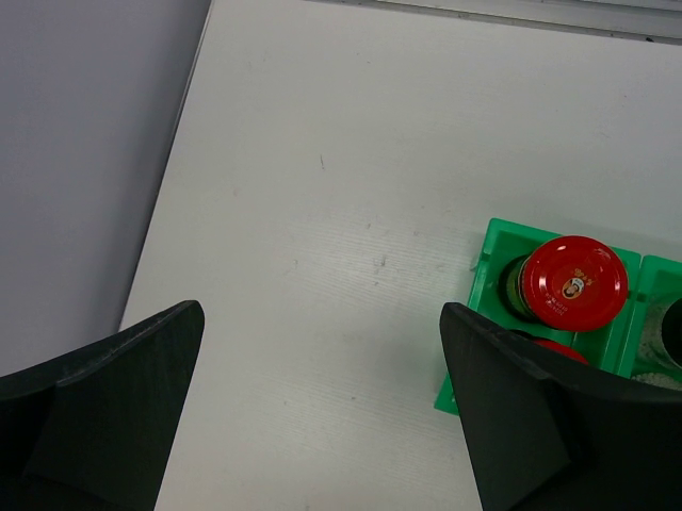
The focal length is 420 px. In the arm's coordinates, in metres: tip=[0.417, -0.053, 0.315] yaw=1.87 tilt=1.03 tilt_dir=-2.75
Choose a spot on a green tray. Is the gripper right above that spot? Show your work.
Green tray: at (509, 240)
Where the gripper would land: (377, 316)
Error right in the picture ≈ 0.119 m
Error up in the picture ≈ 0.063 m
Picture right, in the arm's axes = (cos(yaw), sin(yaw)) = (cos(1.87), sin(1.87)) = (-0.295, 0.956)
Picture up, in the arm's axes = (-sin(yaw), cos(yaw)) = (-0.956, -0.295)
Move = error right * picture right + error up * picture up = 0.119 * (-0.295, 0.956) + 0.063 * (-0.956, -0.295) = (-0.095, 0.095) m
Target = tip + move = (0.417, -0.053) + (-0.095, 0.095) = (0.322, 0.042) m
Length of the move = sqrt((-0.095)^2 + 0.095^2) = 0.134 m
Lined up (within 0.02 m)? 0.134 >= 0.02, so no
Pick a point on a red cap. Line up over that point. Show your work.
Red cap: at (573, 279)
Where the gripper would land: (377, 316)
Error right in the picture ≈ 0.143 m
Error up in the picture ≈ 0.023 m
Picture right, in the arm's axes = (cos(yaw), sin(yaw)) = (cos(1.87), sin(1.87)) = (-0.295, 0.956)
Picture up, in the arm's axes = (-sin(yaw), cos(yaw)) = (-0.956, -0.295)
Move = error right * picture right + error up * picture up = 0.143 * (-0.295, 0.956) + 0.023 * (-0.956, -0.295) = (-0.064, 0.130) m
Target = tip + move = (0.417, -0.053) + (-0.064, 0.130) = (0.353, 0.077) m
Length of the move = sqrt((-0.064)^2 + 0.130^2) = 0.145 m
Lined up already (within 0.02 m)? 0.145 >= 0.02, so no
